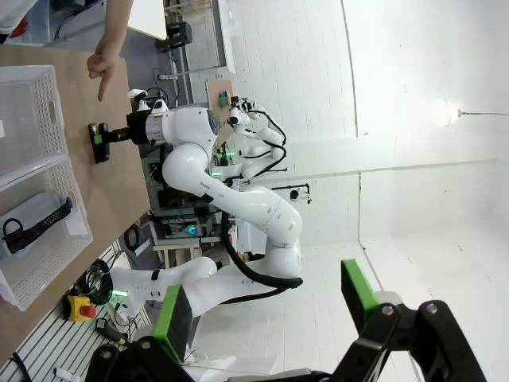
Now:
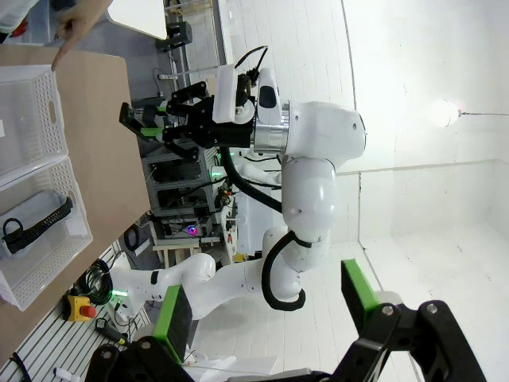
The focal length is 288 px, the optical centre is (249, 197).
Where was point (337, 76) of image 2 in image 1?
[337, 75]
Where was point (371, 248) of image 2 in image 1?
[371, 248]
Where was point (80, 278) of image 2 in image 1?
[80, 278]
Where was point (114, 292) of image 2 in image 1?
[115, 292]
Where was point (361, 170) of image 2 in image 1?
[361, 170]
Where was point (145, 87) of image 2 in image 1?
[145, 87]
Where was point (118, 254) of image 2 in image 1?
[119, 254]
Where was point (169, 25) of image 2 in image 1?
[169, 25]
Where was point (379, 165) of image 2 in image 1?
[379, 165]
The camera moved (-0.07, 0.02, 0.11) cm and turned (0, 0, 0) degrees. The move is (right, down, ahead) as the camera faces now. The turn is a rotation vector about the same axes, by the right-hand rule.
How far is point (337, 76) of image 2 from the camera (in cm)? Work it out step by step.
Match in image 1: (337, 75)
Lens distortion: too large to triangulate
Depth by eye ≈ 330.5 cm
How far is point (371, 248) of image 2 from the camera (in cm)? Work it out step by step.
Match in image 1: (371, 248)
Lens distortion: too large to triangulate
Depth by eye ≈ 378.3 cm
